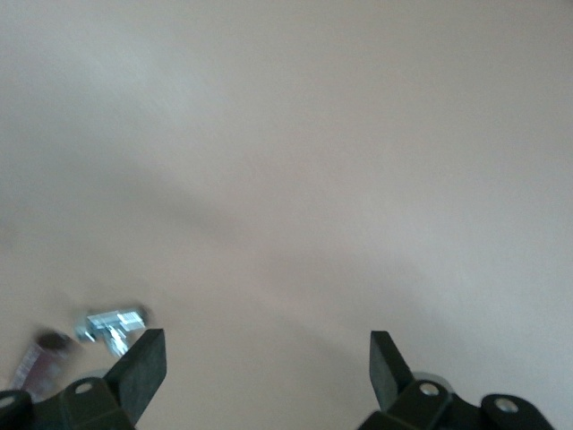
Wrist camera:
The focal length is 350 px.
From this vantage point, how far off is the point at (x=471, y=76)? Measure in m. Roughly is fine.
0.32 m
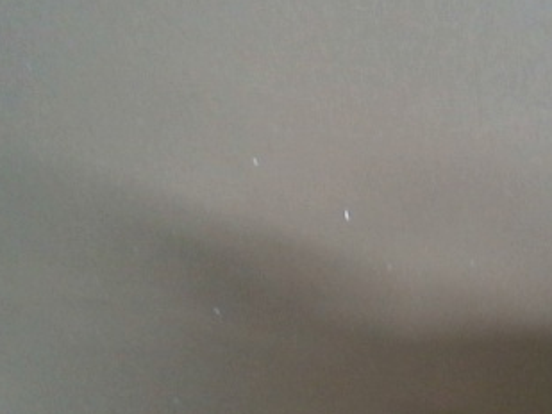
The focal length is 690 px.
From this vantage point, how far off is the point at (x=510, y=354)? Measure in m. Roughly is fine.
0.25 m
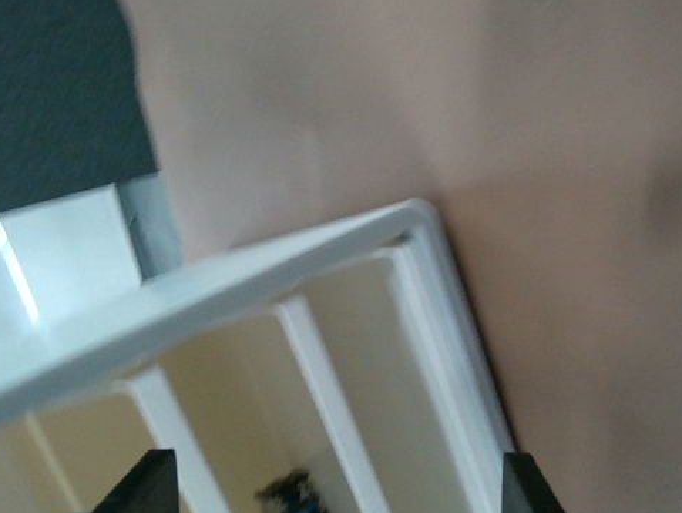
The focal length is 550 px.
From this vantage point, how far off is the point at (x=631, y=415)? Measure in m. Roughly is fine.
0.23 m
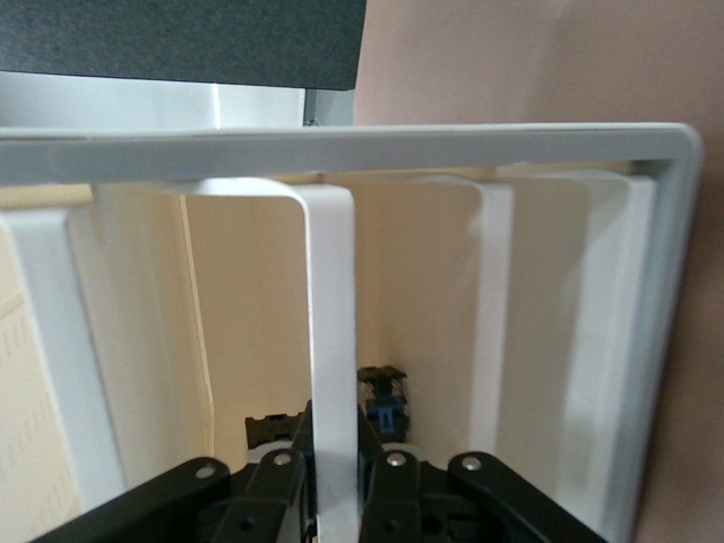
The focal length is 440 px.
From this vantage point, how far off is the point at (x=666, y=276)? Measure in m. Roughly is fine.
0.18 m
